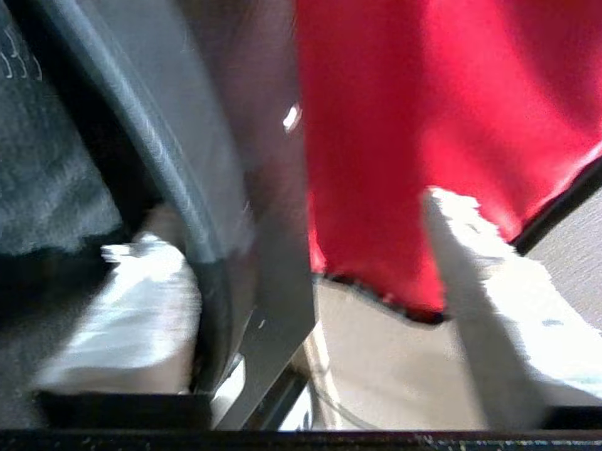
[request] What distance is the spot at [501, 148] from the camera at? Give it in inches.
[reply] Close to 8.2in.
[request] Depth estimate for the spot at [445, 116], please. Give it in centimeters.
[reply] Its depth is about 20.9cm.
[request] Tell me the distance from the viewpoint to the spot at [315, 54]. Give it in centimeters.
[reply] The depth is 22.3cm.
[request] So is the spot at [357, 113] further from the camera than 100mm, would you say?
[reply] yes
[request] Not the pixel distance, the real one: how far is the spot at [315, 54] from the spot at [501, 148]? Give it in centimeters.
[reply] Estimated: 11.0cm.
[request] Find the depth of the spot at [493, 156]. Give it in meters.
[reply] Maybe 0.213m.
